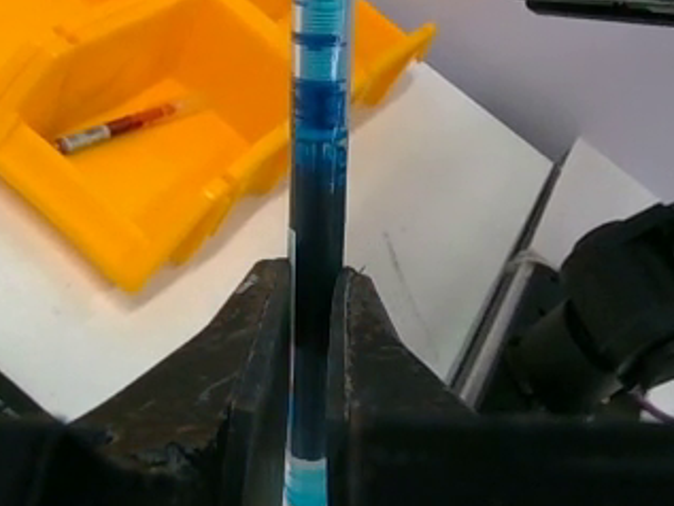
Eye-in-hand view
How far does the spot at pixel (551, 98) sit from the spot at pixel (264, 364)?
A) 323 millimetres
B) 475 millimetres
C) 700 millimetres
C

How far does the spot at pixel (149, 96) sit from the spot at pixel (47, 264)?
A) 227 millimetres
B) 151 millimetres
B

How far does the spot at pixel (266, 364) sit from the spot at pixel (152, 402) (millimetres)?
17 millimetres

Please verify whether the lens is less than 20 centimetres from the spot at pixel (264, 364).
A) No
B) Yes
B

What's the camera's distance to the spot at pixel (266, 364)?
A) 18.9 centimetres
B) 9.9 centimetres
B

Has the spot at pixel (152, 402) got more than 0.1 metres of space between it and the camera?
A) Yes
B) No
B

